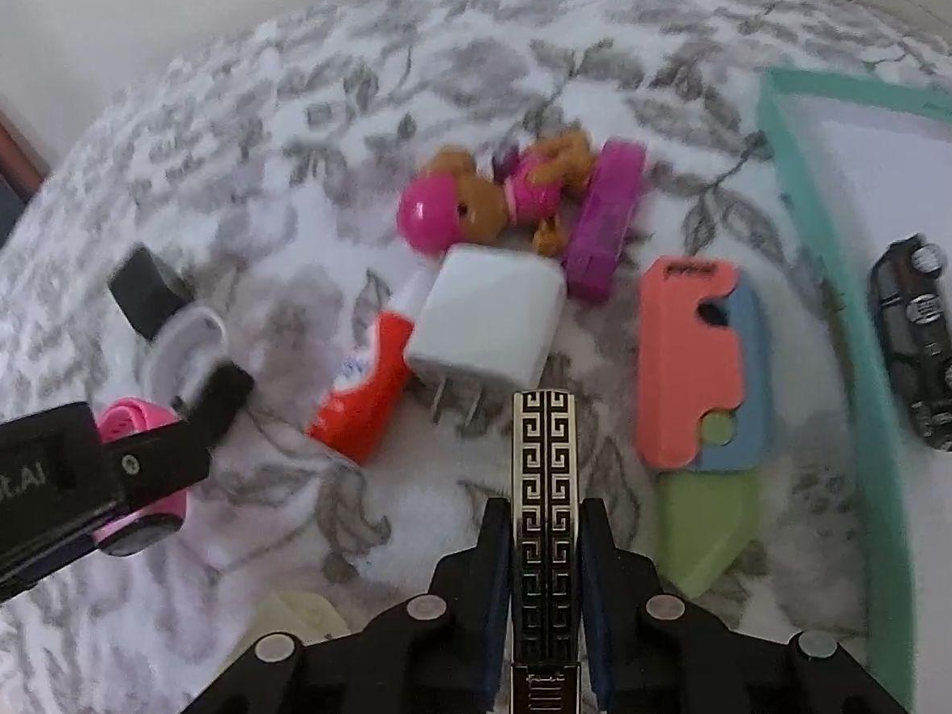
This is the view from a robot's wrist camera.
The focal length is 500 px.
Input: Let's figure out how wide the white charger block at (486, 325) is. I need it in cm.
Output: 4.2 centimetres
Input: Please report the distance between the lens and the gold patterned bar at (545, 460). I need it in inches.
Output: 4.4 inches
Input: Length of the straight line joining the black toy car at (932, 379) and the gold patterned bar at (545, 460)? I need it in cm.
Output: 11.7 centimetres
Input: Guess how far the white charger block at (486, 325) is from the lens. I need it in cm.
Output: 15.0 centimetres
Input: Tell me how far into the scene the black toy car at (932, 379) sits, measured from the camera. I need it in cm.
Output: 11.5 centimetres
